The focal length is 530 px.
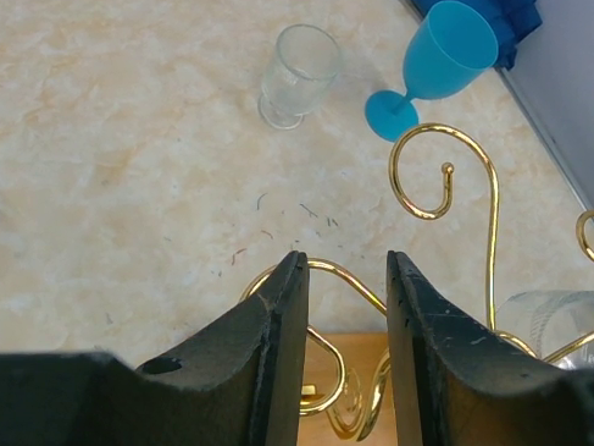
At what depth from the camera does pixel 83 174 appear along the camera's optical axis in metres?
0.535

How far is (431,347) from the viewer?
8.1 centimetres

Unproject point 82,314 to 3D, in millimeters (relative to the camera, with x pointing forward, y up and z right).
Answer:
(495, -81, -191)

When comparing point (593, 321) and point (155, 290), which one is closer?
point (593, 321)

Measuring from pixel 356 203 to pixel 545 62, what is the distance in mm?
414

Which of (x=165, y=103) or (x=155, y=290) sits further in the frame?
(x=165, y=103)

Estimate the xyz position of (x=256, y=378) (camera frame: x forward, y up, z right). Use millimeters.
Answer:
(73, -21, -5)

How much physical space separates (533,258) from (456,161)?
15.8cm

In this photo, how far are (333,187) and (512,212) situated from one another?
0.248 m

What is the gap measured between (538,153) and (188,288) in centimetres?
51.0

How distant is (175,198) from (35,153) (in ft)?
0.447

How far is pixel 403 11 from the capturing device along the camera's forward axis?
72.8 cm

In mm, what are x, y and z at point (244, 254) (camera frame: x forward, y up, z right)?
(552, -32, -52)

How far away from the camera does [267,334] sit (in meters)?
0.090

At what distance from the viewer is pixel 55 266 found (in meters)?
0.501

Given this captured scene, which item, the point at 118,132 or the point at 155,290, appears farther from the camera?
the point at 118,132

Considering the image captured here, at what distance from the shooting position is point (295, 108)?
57.2cm

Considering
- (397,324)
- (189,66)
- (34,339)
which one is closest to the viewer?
(397,324)

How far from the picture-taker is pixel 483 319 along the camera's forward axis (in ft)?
1.979

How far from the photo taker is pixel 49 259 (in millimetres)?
502

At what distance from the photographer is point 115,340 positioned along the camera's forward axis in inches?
19.49

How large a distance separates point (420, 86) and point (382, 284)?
222mm

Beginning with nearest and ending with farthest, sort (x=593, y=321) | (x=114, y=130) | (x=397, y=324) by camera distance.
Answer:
(x=397, y=324) < (x=593, y=321) < (x=114, y=130)
